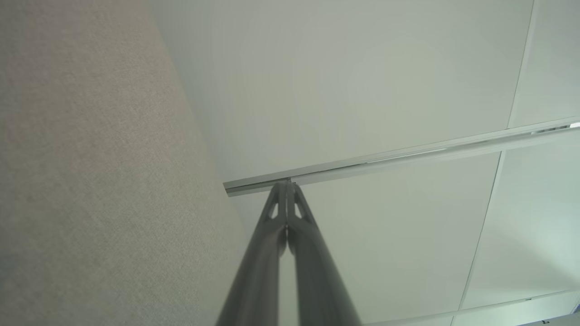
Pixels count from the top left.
Operator: how much further back is the point at x=299, y=70 compared to the point at x=188, y=202
Report lengths in cm.
Robot: 29.5
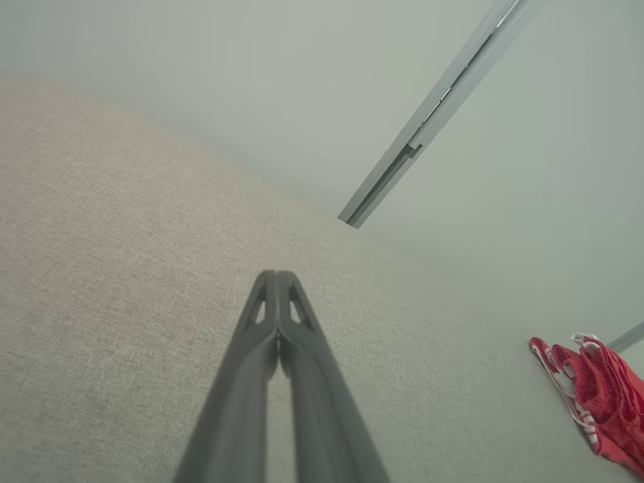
Operator: how much further back is the point at x=566, y=337 compared to the point at x=492, y=67
Report lengths in cm.
Robot: 39.7
